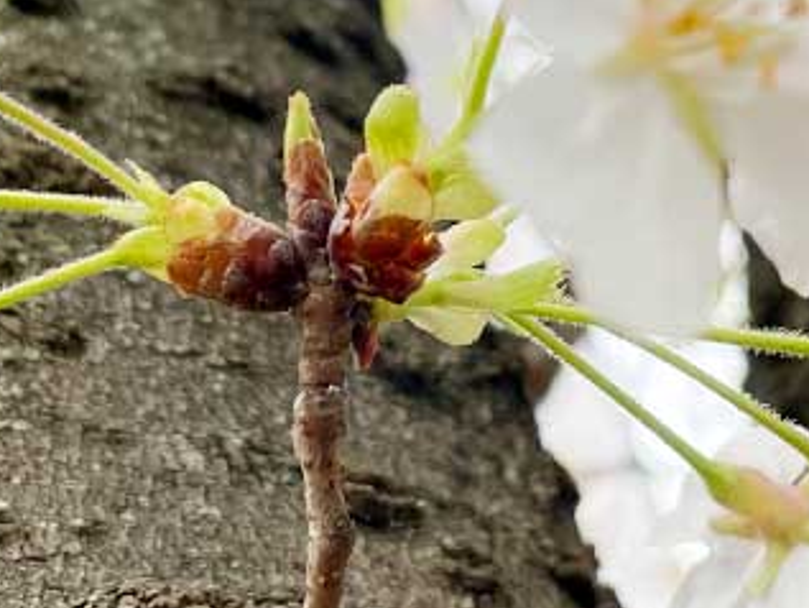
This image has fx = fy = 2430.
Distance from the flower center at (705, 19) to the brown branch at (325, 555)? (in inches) 1.3 inches or so.
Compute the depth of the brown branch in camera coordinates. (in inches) About 4.9 inches from the camera.
